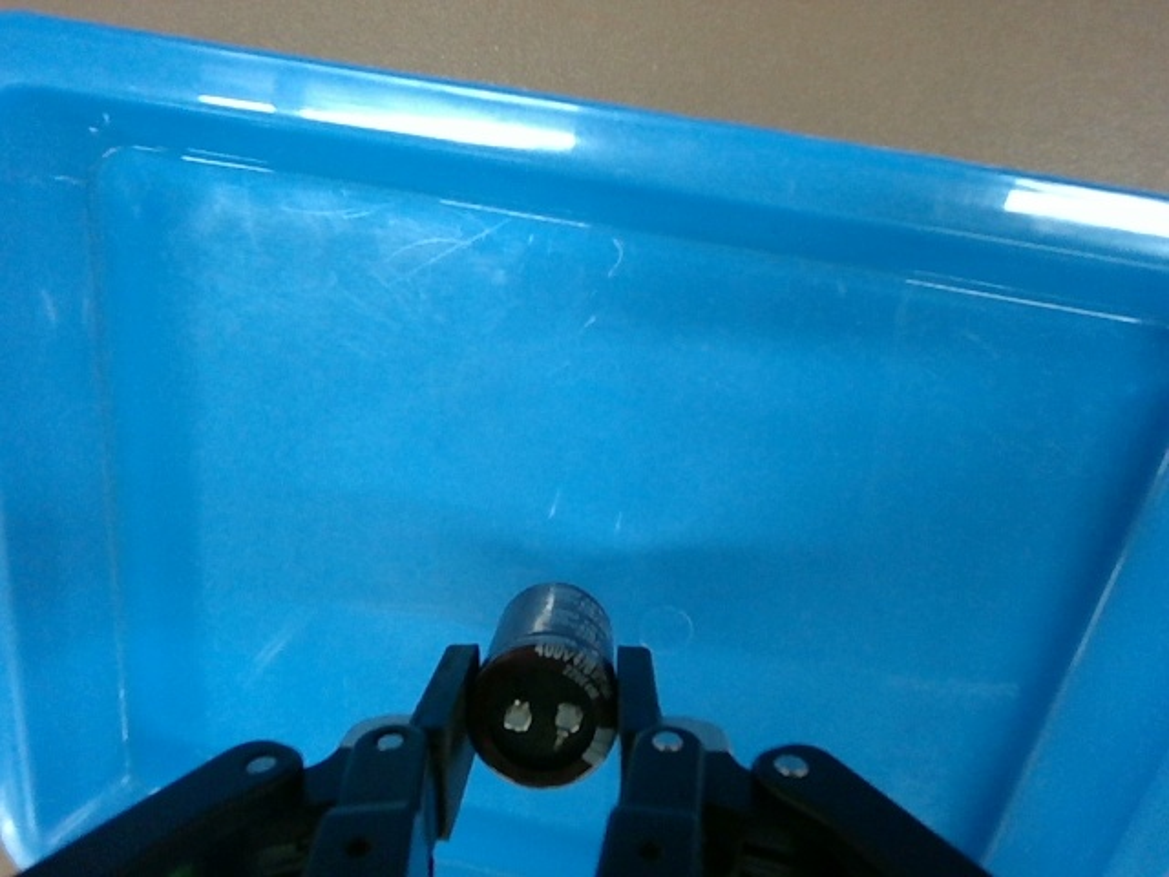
Operator: Let me know the depth of the capacitor.
A) 13.8 cm
B) 1.7 cm
C) 6.9 cm
D) 3.5 cm
Robot: A) 13.8 cm
Operator: What size is the capacitor along its longest edge?
A) 4.6 cm
B) 3.0 cm
Robot: A) 4.6 cm
Operator: How wide is the capacitor, so I know how far to open the claw?
A) 5.3 cm
B) 10.2 cm
C) 19.7 cm
D) 2.7 cm
Robot: D) 2.7 cm
Operator: What depth does the camera see the blue tray at?
A) 19.1 cm
B) 13.4 cm
Robot: A) 19.1 cm
